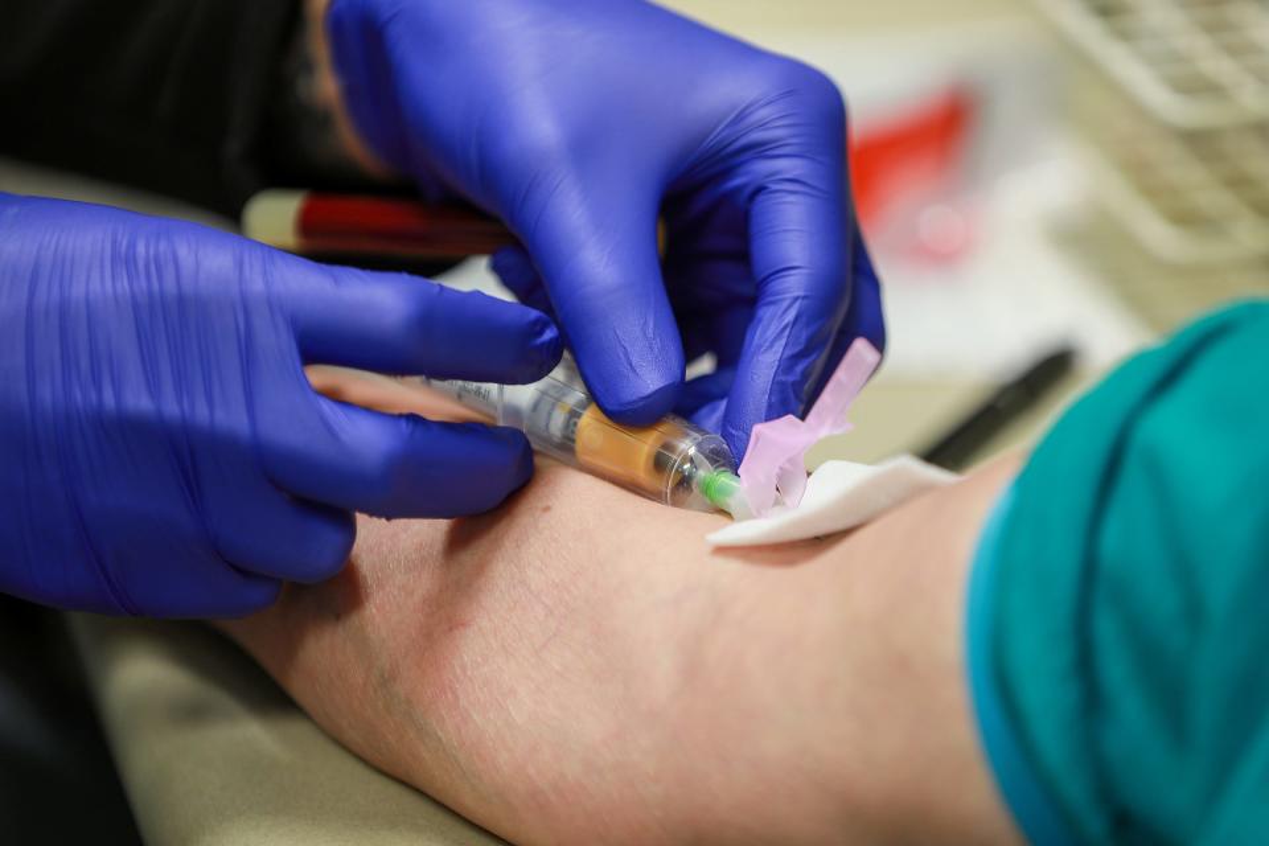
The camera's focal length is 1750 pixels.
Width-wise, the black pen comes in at 0.009m.
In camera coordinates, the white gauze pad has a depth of 0.314m.
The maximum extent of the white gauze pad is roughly 0.046m.
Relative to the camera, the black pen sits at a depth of 0.503m.
